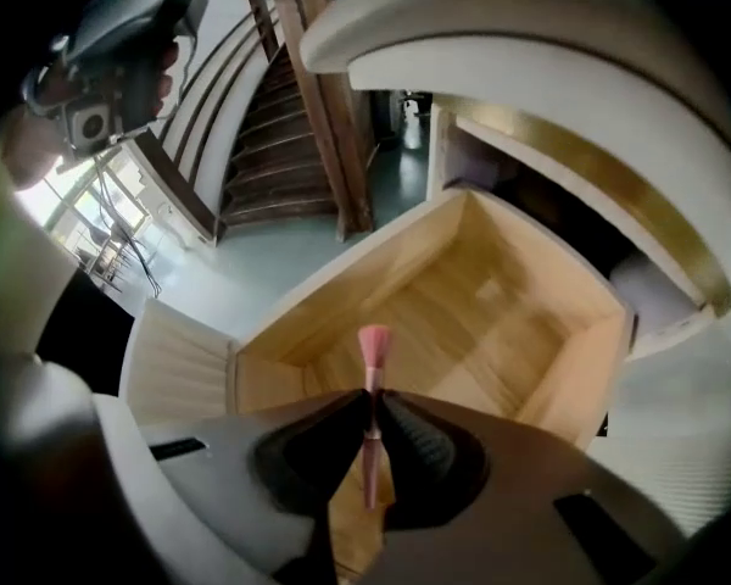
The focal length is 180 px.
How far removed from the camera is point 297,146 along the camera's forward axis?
968mm

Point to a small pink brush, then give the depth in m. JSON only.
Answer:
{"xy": [373, 349], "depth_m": 0.108}

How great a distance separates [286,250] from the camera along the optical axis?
1.020 meters

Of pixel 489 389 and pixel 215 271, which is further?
pixel 215 271

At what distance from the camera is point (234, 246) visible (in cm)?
114.5

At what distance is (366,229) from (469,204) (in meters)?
0.828

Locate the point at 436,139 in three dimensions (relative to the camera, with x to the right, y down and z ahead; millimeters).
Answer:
(67, -152, 144)

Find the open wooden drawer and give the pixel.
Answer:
(508, 307)

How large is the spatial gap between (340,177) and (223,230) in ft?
3.717

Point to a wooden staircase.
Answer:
[290,133]

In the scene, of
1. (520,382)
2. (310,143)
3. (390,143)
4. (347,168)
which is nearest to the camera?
(520,382)

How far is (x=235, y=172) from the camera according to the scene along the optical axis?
1.154m

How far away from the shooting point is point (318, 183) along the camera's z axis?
1032 mm

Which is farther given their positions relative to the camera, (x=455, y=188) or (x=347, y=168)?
(x=347, y=168)

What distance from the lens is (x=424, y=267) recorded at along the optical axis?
0.824ft

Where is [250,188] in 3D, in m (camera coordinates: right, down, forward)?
(-0.824, -0.742, 1.109)

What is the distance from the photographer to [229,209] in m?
1.163

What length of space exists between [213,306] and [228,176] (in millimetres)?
1002

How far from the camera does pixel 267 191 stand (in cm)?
112.5

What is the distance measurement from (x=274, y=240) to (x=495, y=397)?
1.245m
